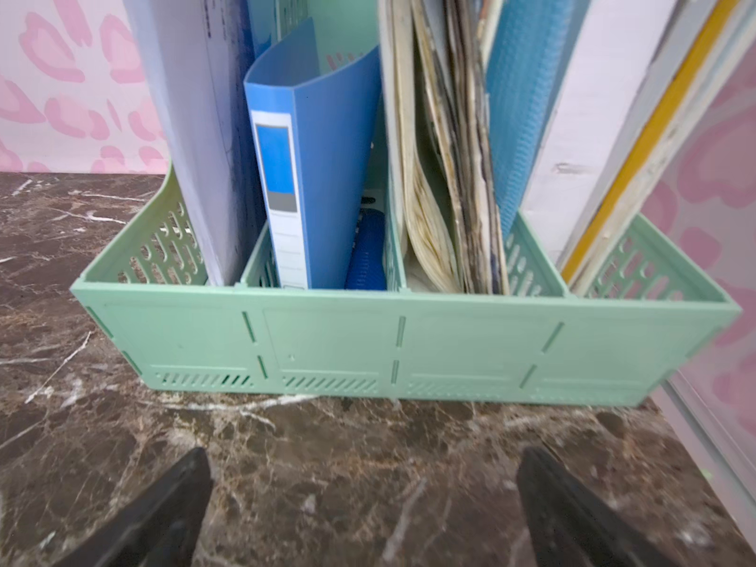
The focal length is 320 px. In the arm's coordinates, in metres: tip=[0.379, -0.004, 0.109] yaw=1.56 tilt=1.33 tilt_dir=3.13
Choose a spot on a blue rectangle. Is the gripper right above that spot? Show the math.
Blue rectangle: pixel (270, 134)
Where the gripper would land: (361, 553)
Gap right in the image ≈ -0.040 m
Gap up in the image ≈ 0.091 m
Image right, in the arm's axes = (cos(yaw), sin(yaw)) = (cos(1.56), sin(1.56)) = (0.011, 1.000)
Image up, in the arm's axes = (-sin(yaw), cos(yaw)) = (-1.000, 0.011)
Move = gap right · image right + gap up · image up = -0.040 · (0.011, 1.000) + 0.091 · (-1.000, 0.011) = (-0.091, -0.039) m
Goal = tip + move = (0.379, -0.004) + (-0.091, -0.039) = (0.288, -0.043) m
Distance to move = √((-0.091)² + (-0.039)²) = 0.099 m
Lined up (within 0.02 m)? 0.099 ≥ 0.02, so no
